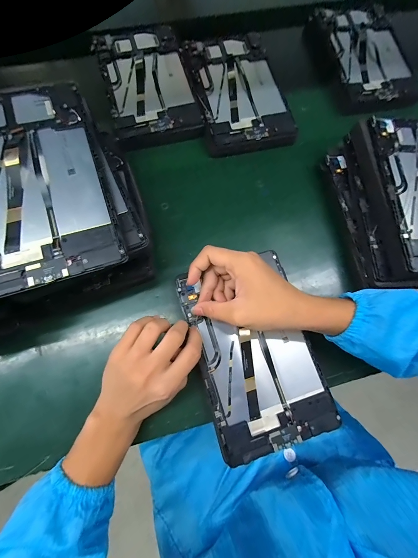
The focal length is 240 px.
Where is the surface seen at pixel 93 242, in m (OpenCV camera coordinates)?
(-0.118, -0.037, 0.244)

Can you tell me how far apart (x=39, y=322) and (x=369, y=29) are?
78.6 centimetres

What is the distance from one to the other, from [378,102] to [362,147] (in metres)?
0.16

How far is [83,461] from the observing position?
0.853 ft

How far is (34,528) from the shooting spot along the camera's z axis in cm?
22.2

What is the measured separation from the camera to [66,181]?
260 mm

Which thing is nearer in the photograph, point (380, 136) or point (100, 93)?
point (380, 136)

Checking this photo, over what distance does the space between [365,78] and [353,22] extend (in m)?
0.15

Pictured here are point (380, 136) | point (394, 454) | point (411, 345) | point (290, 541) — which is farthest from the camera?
point (394, 454)

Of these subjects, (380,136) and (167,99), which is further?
(167,99)

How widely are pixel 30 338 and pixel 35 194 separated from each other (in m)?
0.19

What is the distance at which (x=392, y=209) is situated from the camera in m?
0.32

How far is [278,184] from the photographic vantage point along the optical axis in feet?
1.30

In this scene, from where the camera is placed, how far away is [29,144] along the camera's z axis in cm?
26.1

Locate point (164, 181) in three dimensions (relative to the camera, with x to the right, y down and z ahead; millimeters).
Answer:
(-72, -159, 387)

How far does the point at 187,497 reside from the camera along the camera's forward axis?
1.287 ft

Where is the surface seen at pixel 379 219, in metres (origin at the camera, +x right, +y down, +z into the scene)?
(0.239, -0.084, 0.335)

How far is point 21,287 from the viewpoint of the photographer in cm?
22.4

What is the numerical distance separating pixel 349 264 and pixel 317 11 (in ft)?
1.75

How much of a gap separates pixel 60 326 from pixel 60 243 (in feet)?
0.48

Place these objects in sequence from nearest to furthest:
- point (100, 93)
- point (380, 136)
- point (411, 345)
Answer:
point (411, 345), point (380, 136), point (100, 93)

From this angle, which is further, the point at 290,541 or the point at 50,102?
the point at 50,102

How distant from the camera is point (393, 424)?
477 millimetres
